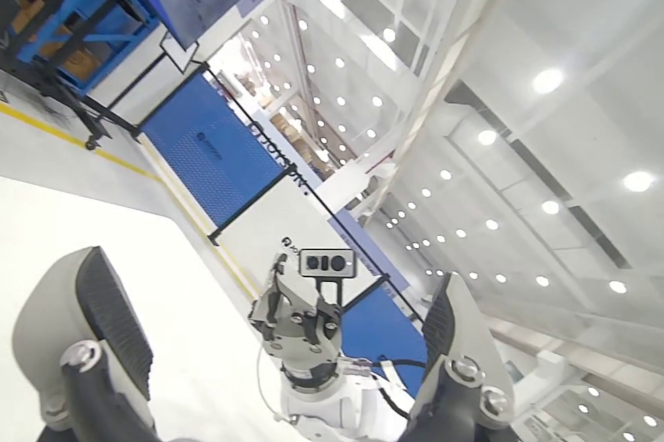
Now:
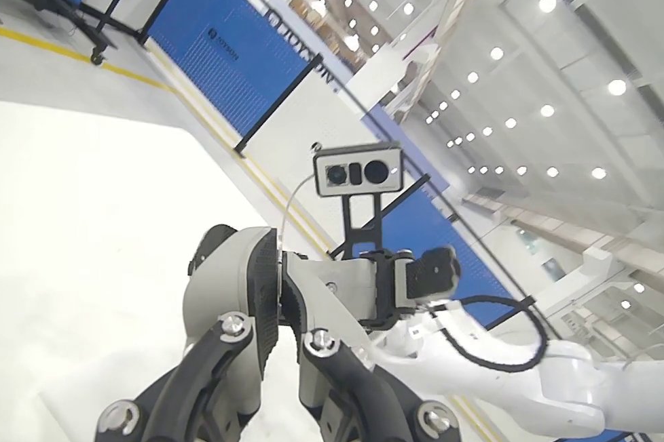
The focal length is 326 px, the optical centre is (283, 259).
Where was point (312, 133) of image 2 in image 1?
[283, 228]
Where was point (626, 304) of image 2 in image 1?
[583, 408]
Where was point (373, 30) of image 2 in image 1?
[341, 148]
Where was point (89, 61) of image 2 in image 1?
[84, 146]
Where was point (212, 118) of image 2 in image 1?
[191, 207]
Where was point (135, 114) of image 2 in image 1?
[119, 197]
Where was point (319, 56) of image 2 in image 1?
[293, 164]
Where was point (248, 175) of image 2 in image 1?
[219, 261]
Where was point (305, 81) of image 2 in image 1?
[280, 184]
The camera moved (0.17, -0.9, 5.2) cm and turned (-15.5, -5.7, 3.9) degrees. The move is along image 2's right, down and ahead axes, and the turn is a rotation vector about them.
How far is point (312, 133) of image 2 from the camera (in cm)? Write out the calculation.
Same point in image 1: (283, 228)
Lens distortion: small
Without the rotation = (283, 228) rotated by (15.5, 5.7, -3.9) degrees = (311, 133)
Disparity in x = 311 - 312 = -1 px, too small to triangulate
Estimated depth ≈ 311.8 cm
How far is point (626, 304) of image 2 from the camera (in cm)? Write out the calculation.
Same point in image 1: (583, 408)
Lens distortion: too large to triangulate
Estimated depth ≈ 470.5 cm
